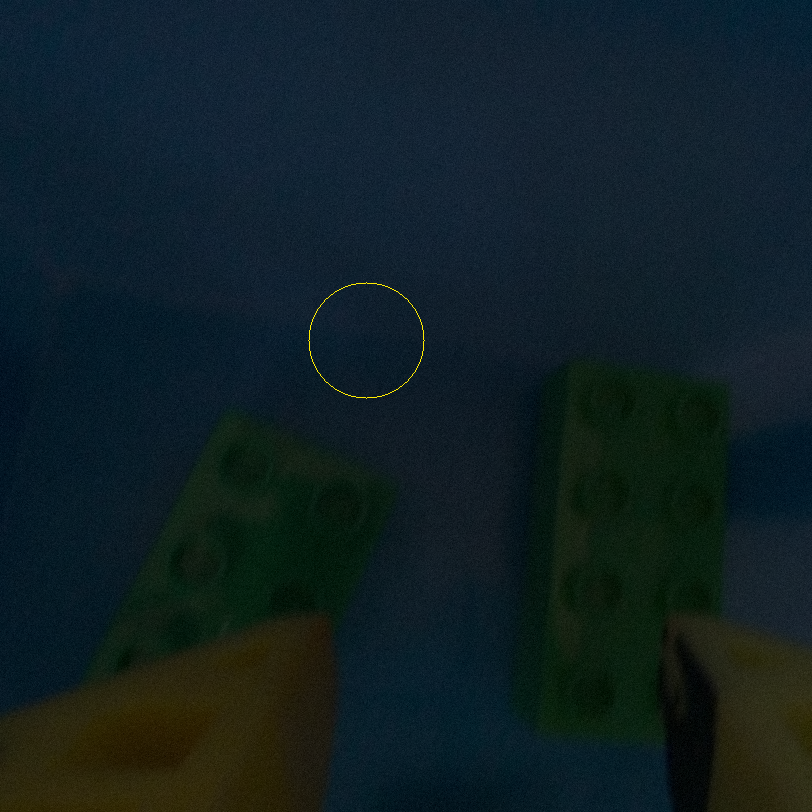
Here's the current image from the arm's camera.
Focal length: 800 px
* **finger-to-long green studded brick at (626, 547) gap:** 4.8 centimetres
